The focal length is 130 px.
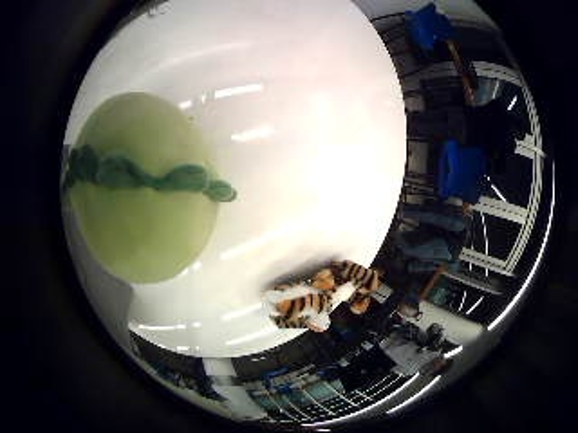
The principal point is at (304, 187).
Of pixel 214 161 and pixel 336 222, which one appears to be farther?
pixel 336 222

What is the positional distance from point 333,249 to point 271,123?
0.213 m

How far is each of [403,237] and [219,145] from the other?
4.717 ft

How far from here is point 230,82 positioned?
0.335 ft

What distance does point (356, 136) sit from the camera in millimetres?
197

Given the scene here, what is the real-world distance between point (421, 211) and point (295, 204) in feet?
4.288

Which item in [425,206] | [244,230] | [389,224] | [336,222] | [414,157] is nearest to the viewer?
[244,230]

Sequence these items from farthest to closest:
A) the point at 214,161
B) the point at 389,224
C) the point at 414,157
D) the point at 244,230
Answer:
the point at 414,157
the point at 389,224
the point at 244,230
the point at 214,161

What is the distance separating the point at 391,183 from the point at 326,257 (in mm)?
214

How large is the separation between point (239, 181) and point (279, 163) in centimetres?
4.6

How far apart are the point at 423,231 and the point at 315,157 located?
1.464 metres

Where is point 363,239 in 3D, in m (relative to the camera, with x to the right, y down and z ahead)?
(0.120, 0.119, 0.257)

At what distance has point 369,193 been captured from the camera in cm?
23.6

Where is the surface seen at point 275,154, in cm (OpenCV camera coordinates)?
(-3.4, -3.1, 14.1)

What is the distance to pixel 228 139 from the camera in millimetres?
114

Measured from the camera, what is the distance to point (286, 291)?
0.464 ft

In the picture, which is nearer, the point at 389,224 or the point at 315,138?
the point at 315,138

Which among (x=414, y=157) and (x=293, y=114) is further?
(x=414, y=157)

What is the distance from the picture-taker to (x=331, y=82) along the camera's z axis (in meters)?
0.159

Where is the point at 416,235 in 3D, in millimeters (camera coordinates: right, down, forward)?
(1015, 492, 971)

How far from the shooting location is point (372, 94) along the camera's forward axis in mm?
205

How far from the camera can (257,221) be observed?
14.2 cm

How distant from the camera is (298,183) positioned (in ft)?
0.527
